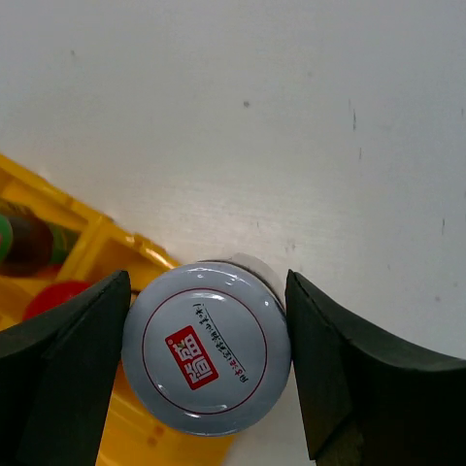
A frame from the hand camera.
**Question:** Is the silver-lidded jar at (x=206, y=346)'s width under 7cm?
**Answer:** yes

